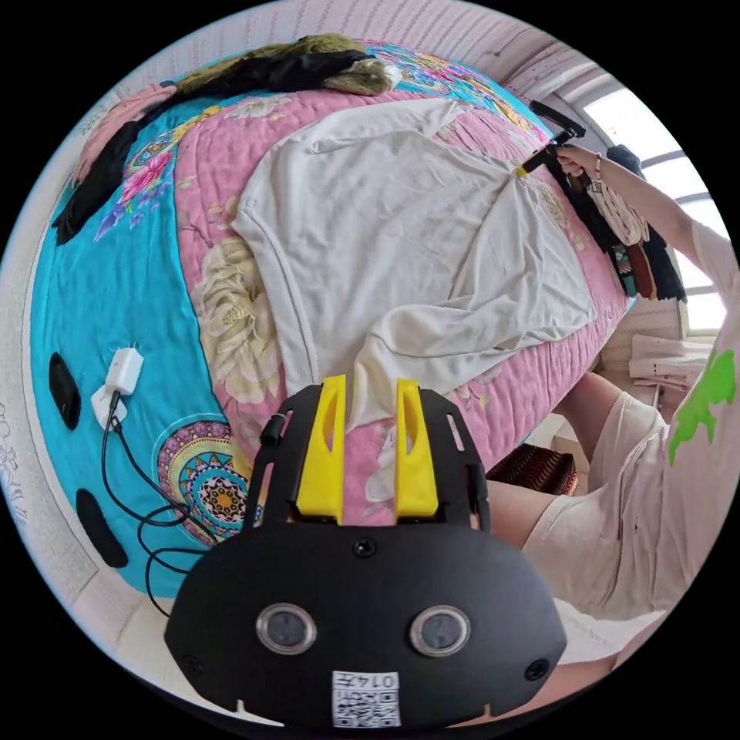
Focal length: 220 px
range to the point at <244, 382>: 19.3 centimetres
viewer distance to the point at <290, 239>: 20.7 centimetres
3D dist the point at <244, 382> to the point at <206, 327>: 8.4 centimetres
